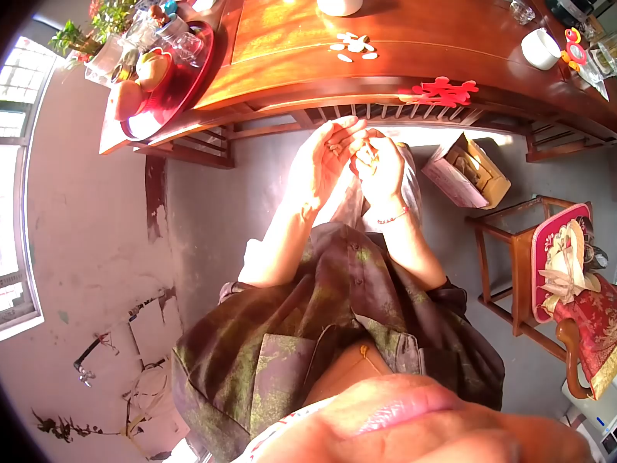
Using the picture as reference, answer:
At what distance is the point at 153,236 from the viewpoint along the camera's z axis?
1120mm

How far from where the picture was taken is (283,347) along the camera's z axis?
201mm

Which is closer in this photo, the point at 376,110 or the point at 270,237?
the point at 270,237

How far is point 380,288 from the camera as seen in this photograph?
1.032 ft

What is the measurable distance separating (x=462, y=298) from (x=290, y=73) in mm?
487

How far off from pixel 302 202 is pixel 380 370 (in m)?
0.235

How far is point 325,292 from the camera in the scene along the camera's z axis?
30.1 cm

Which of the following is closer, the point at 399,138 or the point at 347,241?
the point at 347,241

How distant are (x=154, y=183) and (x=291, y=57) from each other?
3.820ft

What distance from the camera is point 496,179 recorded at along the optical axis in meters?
0.689

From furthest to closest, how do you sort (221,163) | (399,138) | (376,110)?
(221,163), (399,138), (376,110)

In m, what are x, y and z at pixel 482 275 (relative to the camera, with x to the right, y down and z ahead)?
(0.779, 0.204, 0.843)

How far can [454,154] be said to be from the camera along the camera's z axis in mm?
753

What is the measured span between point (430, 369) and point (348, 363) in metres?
0.081

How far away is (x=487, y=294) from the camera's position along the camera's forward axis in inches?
32.96

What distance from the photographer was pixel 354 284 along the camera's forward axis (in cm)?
33.6

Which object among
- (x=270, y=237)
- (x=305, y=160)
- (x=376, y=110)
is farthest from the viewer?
(x=376, y=110)

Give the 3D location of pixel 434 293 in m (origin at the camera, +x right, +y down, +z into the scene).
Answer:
(0.205, 0.104, 0.341)

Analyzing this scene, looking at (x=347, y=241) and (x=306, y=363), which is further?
(x=347, y=241)

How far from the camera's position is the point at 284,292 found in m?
0.350

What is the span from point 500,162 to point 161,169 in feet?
6.063

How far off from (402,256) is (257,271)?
24.1cm

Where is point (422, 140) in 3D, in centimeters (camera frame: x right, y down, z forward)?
(51.8, -42.0, 94.2)
